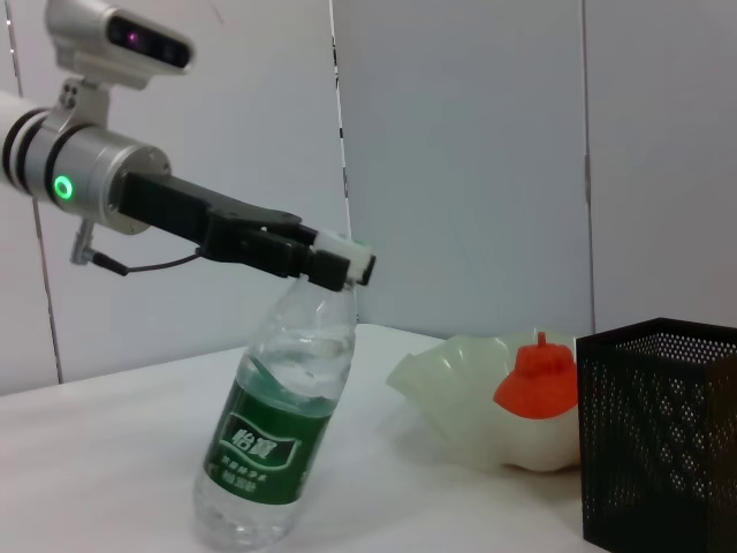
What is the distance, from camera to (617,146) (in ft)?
2.194

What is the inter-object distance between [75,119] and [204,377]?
1.431 feet

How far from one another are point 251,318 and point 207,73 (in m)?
0.321

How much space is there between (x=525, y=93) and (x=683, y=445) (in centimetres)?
50.7

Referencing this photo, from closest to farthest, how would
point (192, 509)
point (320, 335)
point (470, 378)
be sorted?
1. point (320, 335)
2. point (192, 509)
3. point (470, 378)

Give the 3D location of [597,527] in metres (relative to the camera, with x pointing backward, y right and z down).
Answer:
(-0.367, 0.115, 0.130)

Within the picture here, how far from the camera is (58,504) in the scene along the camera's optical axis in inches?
18.91

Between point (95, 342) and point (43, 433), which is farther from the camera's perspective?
point (95, 342)

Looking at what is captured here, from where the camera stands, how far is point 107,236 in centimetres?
82.7

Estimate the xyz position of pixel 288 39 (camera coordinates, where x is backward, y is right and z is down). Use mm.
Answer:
(-937, -117, -319)

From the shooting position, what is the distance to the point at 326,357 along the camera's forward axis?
374mm

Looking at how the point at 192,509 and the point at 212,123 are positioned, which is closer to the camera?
the point at 192,509

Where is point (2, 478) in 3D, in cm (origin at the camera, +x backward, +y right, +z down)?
(-53.4, -28.4, 15.2)

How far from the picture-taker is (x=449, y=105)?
832 millimetres

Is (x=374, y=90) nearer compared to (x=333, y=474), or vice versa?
(x=333, y=474)

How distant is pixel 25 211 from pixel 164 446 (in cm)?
35.7

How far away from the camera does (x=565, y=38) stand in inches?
27.41

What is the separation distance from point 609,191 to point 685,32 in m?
0.154

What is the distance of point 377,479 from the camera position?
0.477 metres

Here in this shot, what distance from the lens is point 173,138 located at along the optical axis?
2.817 ft

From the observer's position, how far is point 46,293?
796 millimetres

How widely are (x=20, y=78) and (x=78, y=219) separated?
16.0 centimetres

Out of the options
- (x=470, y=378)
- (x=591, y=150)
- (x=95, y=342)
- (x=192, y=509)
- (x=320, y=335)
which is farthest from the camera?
(x=95, y=342)
